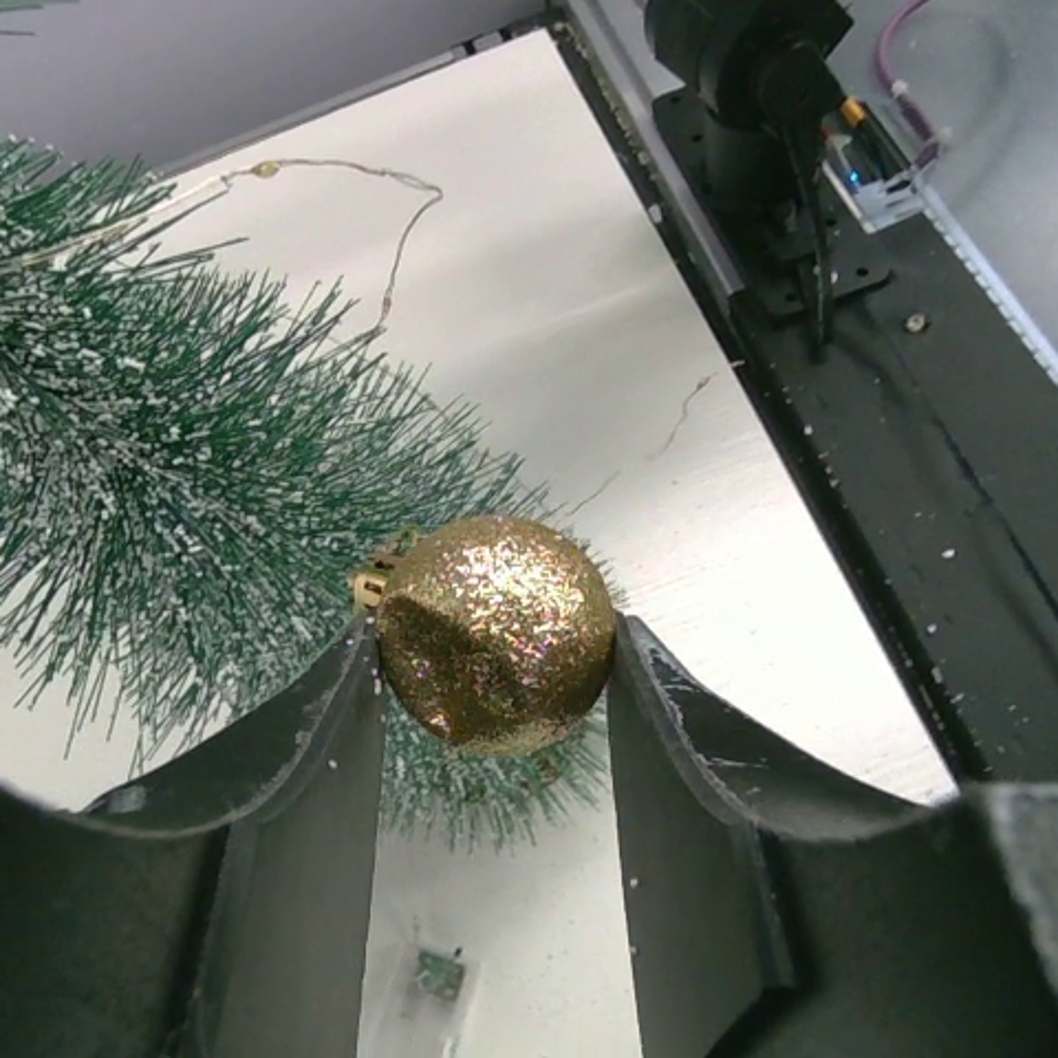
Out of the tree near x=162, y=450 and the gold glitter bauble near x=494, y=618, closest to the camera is the gold glitter bauble.
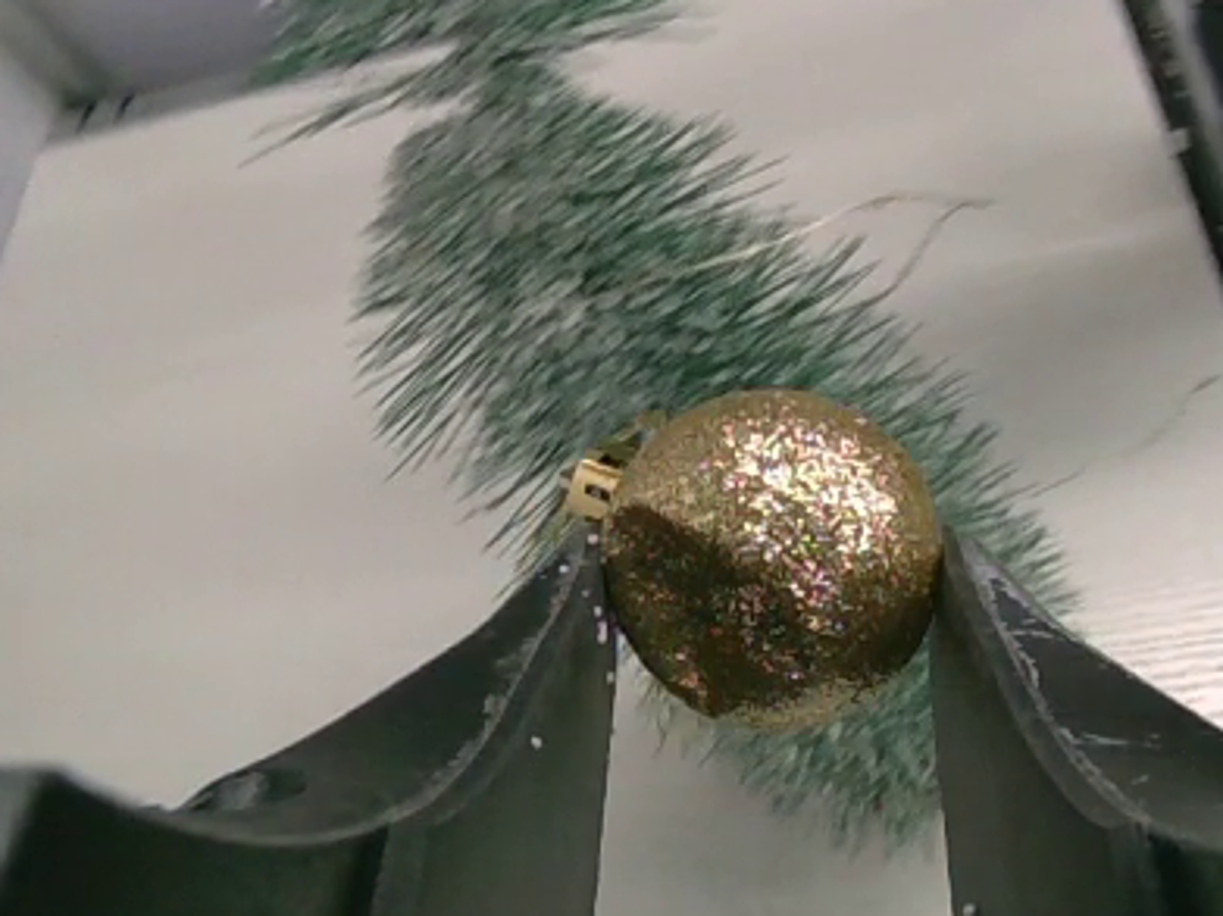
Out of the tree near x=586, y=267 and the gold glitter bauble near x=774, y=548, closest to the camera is the gold glitter bauble.
